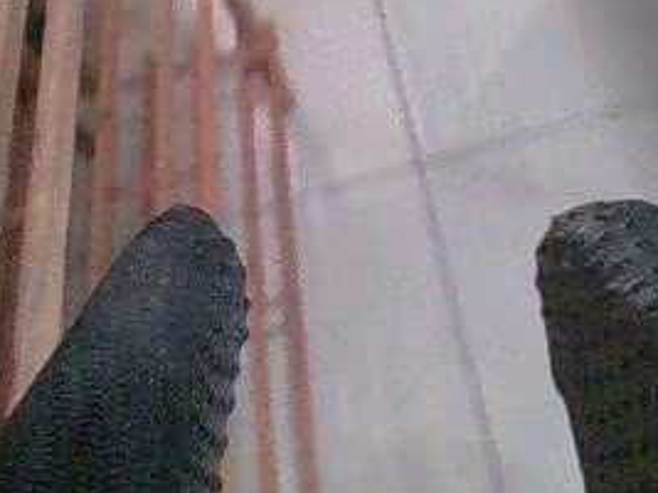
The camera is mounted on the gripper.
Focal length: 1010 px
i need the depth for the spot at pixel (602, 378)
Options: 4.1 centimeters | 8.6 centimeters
8.6 centimeters
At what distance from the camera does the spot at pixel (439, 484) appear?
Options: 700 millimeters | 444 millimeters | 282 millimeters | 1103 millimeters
700 millimeters
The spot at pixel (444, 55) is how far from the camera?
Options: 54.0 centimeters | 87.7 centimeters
87.7 centimeters
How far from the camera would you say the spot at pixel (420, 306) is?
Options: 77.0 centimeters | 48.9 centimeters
77.0 centimeters
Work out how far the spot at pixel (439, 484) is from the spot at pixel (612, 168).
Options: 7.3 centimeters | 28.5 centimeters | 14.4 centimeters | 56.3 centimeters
28.5 centimeters
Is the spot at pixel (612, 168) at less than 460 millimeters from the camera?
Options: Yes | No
No
